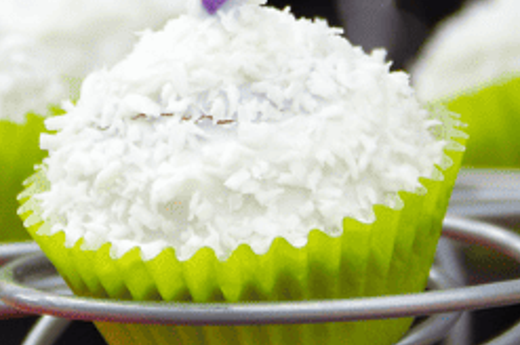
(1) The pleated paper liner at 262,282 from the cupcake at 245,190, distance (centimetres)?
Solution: Approximately 1.4 cm.
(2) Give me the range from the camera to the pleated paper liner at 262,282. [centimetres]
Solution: Approximately 32.7 cm.
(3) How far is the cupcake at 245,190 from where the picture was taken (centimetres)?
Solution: Approximately 32.6 cm.
